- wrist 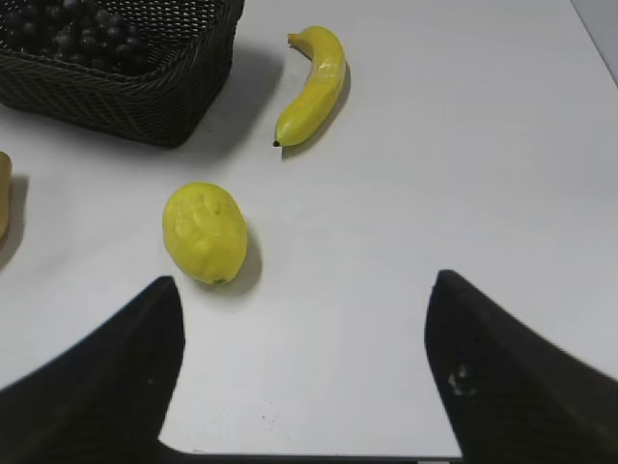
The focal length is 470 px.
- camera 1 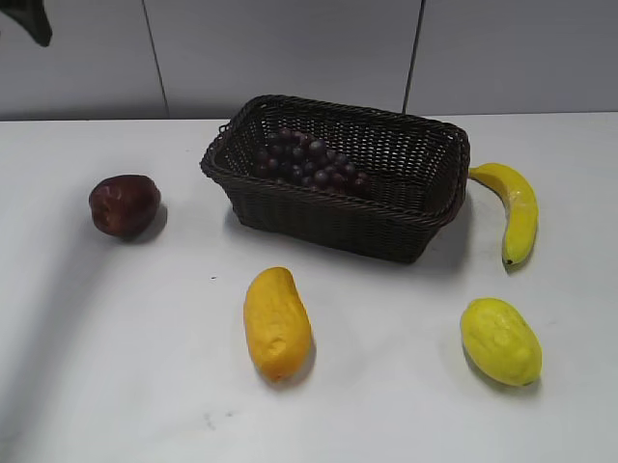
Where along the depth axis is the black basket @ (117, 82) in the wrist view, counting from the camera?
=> Somewhere near 38.4 cm.
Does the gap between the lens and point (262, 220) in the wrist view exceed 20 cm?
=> Yes
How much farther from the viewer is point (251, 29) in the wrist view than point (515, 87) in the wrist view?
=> 10.5 cm behind.
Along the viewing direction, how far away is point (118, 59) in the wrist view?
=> Somewhere near 49.4 cm.
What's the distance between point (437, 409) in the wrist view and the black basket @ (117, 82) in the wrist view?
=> About 34.2 cm.
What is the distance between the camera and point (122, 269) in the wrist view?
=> Estimated at 39.4 cm.
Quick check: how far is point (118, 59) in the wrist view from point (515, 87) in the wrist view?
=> roughly 40.7 cm
